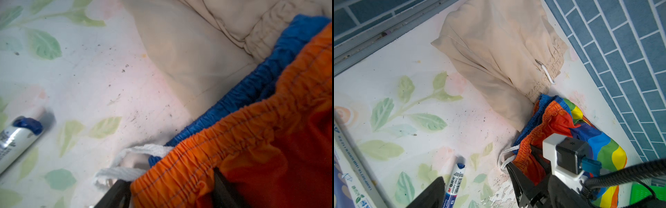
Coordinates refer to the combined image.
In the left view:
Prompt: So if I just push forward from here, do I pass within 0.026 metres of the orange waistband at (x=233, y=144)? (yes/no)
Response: No.

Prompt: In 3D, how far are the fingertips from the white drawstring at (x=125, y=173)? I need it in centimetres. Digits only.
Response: 3

